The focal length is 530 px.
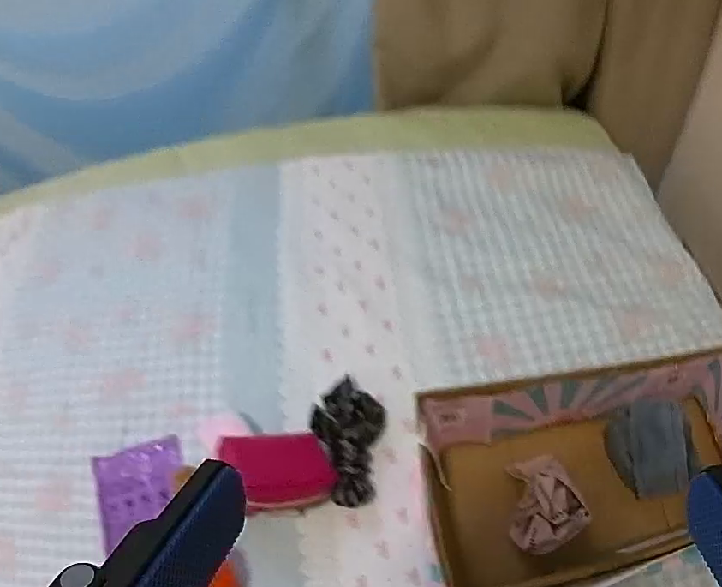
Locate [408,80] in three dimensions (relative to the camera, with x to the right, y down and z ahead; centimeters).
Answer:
(6.4, -33.4, 77.4)

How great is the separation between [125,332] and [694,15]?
89.6cm

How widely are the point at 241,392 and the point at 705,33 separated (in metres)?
0.815

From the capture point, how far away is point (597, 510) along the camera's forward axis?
39.9 centimetres

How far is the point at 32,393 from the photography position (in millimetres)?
535

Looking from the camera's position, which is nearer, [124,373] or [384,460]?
[384,460]

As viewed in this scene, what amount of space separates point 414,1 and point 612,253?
1.459 ft

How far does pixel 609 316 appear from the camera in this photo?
53.4 cm

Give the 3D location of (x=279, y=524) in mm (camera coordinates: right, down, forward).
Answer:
(-79, 202, 431)

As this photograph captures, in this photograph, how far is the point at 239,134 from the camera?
2.630ft

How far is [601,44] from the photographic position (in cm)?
69.6

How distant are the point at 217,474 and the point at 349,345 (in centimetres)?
43.9

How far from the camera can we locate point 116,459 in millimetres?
479

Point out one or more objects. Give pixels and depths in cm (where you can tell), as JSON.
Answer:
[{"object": "magenta pouch", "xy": [279, 466], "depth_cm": 41.2}, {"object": "orange pompom", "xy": [222, 584]}, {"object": "crumpled pink patterned cloth", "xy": [548, 506], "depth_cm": 36.7}, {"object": "shallow cardboard box", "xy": [468, 554]}]

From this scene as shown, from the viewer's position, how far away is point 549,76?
73.2cm

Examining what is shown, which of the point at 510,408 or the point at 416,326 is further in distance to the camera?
the point at 416,326

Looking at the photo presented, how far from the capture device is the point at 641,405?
40.2cm

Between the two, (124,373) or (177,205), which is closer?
(124,373)
